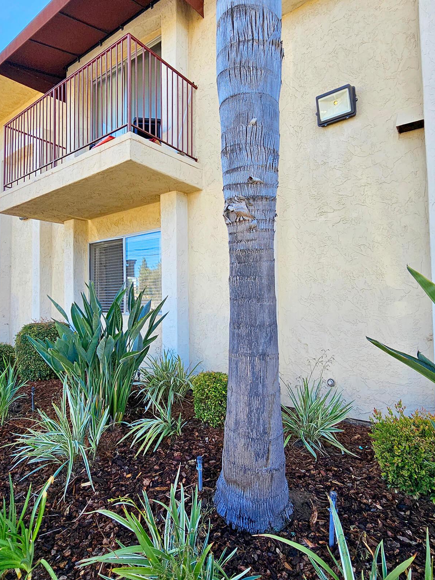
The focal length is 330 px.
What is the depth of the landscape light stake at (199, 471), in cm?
219.3
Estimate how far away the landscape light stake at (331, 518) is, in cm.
172.6
